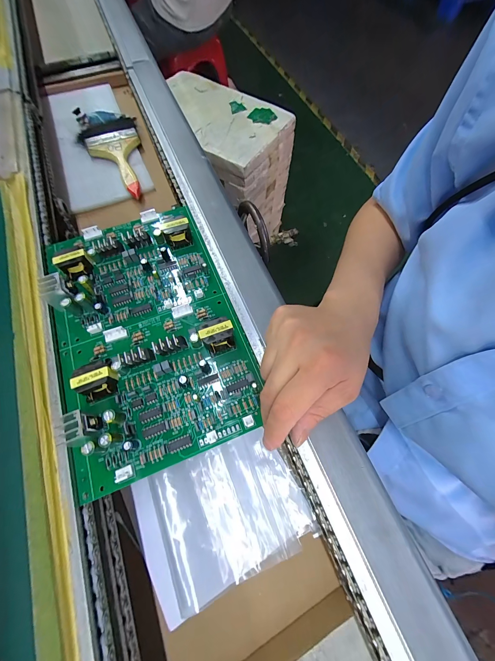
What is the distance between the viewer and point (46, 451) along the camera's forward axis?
200mm

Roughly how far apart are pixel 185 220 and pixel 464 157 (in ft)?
0.77

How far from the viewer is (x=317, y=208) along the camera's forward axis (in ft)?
4.41

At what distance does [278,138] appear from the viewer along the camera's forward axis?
31.06 inches

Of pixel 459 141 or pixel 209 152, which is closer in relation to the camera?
pixel 459 141

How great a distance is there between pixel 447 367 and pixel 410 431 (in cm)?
7.5

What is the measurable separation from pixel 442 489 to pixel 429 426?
3.89 inches

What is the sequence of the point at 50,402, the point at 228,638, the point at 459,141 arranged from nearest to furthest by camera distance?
the point at 459,141
the point at 50,402
the point at 228,638

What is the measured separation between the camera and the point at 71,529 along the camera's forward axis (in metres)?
0.19

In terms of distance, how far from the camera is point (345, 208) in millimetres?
1336

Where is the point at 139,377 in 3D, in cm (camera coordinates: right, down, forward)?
(-9.6, 4.2, 23.4)

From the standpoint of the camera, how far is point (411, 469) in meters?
0.26

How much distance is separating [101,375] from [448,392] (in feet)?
0.88

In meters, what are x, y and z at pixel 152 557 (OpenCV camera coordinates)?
(-0.096, 0.230, 0.266)

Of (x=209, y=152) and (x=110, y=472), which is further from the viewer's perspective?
(x=209, y=152)

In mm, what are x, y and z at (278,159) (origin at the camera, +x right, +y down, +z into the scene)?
(99, -550, 849)

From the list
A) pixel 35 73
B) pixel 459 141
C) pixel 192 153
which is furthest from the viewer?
pixel 35 73

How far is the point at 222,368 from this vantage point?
23.8cm

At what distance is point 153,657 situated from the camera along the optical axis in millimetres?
243

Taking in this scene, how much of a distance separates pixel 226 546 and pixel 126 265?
0.30 meters

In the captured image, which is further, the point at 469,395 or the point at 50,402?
the point at 50,402

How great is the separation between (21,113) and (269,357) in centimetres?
52.6

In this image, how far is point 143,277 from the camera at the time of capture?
275 mm
